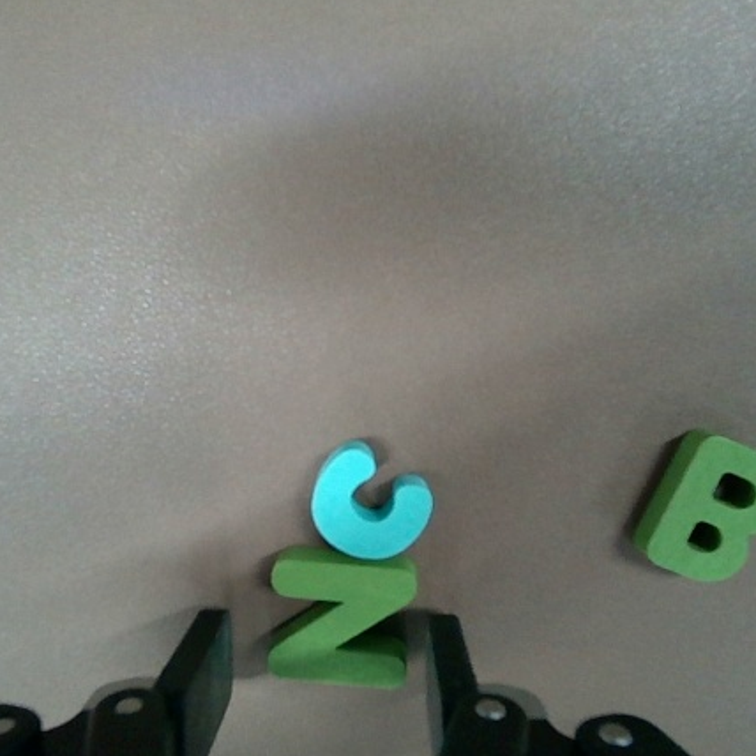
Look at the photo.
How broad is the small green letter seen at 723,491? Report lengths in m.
About 0.023 m across.
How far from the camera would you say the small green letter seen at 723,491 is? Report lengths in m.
Somewhere near 0.153 m.
